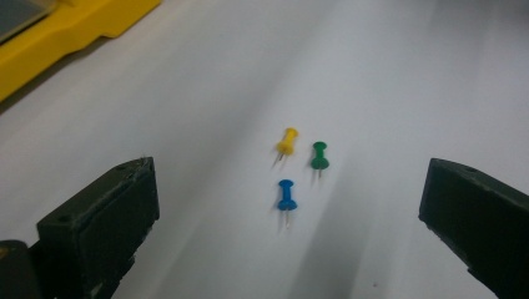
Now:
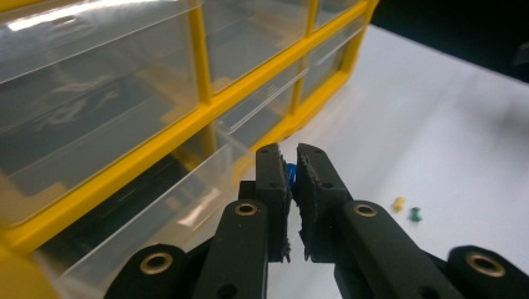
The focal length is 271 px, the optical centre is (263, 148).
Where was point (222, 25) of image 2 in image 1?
out of view
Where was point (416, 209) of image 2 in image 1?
[318, 147]
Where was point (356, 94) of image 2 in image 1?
out of view
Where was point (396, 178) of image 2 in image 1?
[286, 96]
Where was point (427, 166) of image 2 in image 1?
[341, 67]
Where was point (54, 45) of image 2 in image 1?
out of view
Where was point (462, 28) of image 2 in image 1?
out of view
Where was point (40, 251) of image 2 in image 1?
out of view
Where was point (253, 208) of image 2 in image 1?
on the gripper
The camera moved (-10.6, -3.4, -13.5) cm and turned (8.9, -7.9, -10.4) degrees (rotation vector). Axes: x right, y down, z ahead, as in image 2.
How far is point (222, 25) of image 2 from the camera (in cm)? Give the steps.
In image 1: out of view, so can't triangulate
Depth ~ 15.2 cm
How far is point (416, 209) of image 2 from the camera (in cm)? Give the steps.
In image 1: (318, 147)
Lens distortion: small
Corrected for the turn = (318, 147) rotated by (-8.9, 7.9, 10.4) degrees = (355, 204)
Shift in x = 355 - 416 = -61 px
Pixels from centre = 355 - 263 = 92 px
Depth = (focal length * move right - pixels from centre * move ahead) / shift = (271 * (-10.6) - 92 * (-13.5)) / (-61) = (-2872.6 - (-1242)) / (-61) = -1630.6 / (-61) = 26.7 cm
